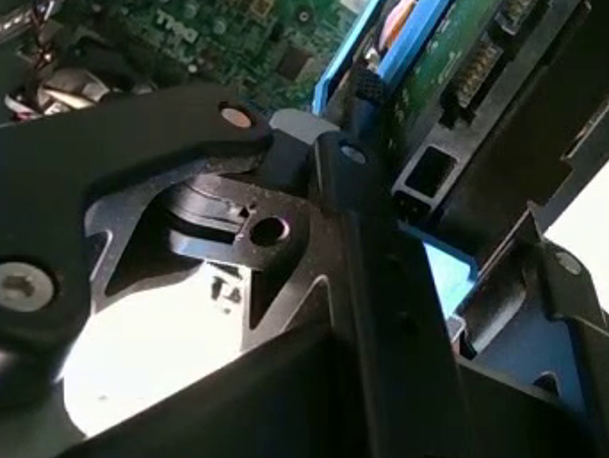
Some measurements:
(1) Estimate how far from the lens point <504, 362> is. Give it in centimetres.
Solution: 11.6 centimetres
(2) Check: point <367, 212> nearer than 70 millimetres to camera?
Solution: no
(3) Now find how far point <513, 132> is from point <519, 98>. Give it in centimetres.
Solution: 0.6 centimetres
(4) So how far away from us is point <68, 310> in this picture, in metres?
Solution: 0.072 metres
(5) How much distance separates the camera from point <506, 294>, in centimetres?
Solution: 12.6 centimetres
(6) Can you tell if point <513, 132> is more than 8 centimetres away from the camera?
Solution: yes
